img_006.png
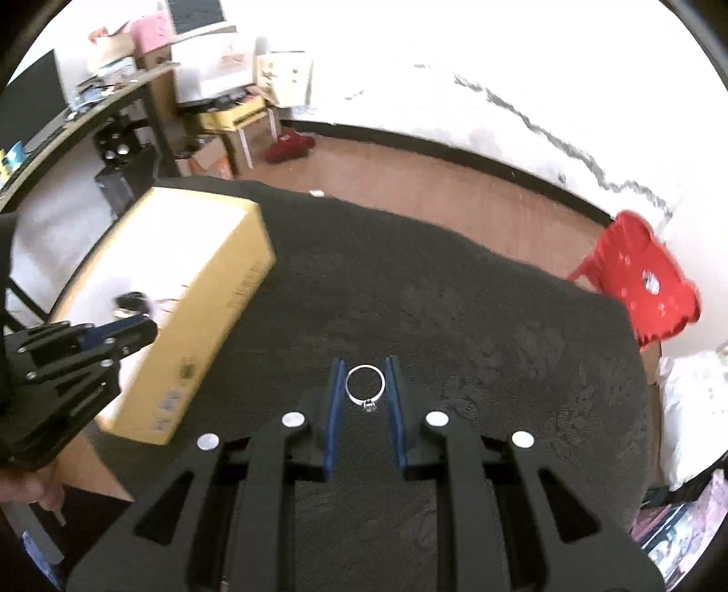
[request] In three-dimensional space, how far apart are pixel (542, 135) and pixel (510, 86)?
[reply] It comes to 11.7 in.
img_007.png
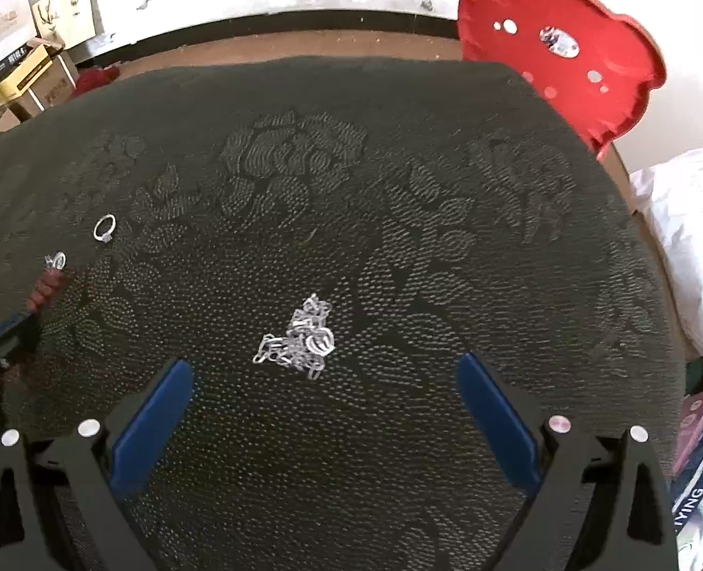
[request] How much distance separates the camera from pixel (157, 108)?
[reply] 8.5 in from the camera.
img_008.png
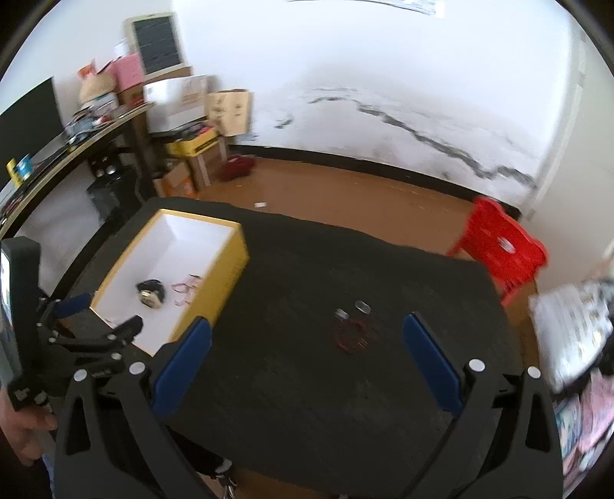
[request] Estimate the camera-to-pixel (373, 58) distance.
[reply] Close to 40.8 in.
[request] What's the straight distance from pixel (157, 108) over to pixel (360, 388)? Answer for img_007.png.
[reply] roughly 10.8 in
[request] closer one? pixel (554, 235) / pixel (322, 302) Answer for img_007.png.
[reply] Pixel (322, 302) is nearer.
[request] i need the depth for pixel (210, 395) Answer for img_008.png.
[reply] I'd estimate 13.4 in.
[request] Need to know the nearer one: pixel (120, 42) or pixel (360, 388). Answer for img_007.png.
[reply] The nearer one is pixel (360, 388).
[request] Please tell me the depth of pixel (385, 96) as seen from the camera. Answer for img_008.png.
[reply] 47.3 in from the camera.
